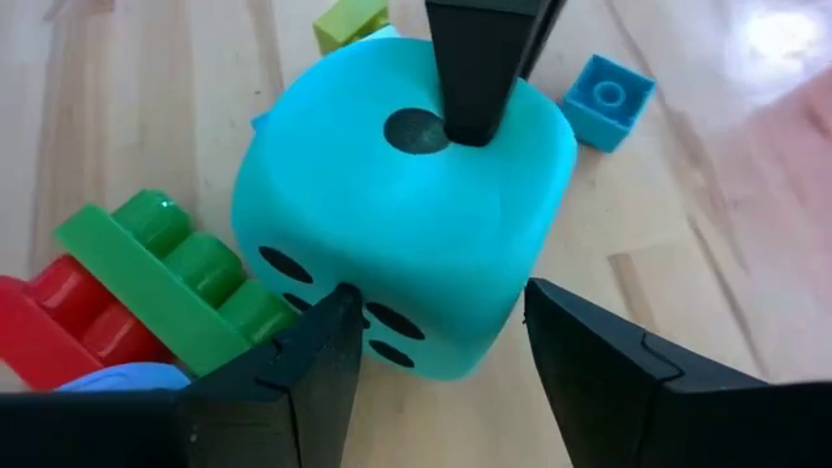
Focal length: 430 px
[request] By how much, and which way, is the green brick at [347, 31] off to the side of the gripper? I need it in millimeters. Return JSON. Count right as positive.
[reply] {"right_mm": -41}
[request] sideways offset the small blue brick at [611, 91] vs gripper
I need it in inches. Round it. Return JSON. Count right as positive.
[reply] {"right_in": 3}
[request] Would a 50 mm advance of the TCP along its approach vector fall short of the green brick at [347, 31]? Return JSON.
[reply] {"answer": true}
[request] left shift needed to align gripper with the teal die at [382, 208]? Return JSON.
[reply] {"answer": true}
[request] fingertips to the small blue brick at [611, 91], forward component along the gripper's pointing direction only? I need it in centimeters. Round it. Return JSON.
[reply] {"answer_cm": 11}
